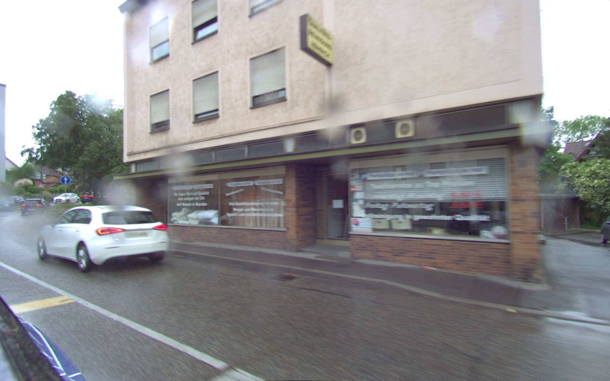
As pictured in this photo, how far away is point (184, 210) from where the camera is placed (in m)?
11.8

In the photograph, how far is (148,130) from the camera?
495 inches

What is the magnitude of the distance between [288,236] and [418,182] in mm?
3759

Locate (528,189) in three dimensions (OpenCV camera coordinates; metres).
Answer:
(3.97, 0.01, 5.51)

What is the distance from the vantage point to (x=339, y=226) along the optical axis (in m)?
9.94

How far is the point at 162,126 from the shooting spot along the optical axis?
12.2 metres

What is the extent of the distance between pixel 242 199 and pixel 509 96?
7881mm

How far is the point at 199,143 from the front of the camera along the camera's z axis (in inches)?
408

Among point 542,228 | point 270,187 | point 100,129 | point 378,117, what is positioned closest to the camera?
point 542,228

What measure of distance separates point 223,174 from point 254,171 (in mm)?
1379

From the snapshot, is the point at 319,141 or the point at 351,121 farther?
the point at 319,141

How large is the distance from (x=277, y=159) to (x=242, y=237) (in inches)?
112

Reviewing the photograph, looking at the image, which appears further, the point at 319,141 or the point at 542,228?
the point at 319,141

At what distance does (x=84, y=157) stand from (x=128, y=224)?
2956 centimetres

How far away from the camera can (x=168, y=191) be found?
39.6 ft

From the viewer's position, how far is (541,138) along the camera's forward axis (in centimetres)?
539

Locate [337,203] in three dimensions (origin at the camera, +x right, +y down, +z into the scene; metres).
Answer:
(1.17, 0.43, 9.96)

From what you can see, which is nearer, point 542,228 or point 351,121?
point 542,228

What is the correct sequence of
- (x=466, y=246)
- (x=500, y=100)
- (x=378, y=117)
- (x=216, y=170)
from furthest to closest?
(x=216, y=170)
(x=378, y=117)
(x=466, y=246)
(x=500, y=100)

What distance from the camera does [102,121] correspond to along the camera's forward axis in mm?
32694

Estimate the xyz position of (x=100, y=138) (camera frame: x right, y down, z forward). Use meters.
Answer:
(-19.54, -4.84, 30.98)

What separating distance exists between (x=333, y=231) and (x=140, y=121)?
30.0 feet

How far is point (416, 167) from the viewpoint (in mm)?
6803
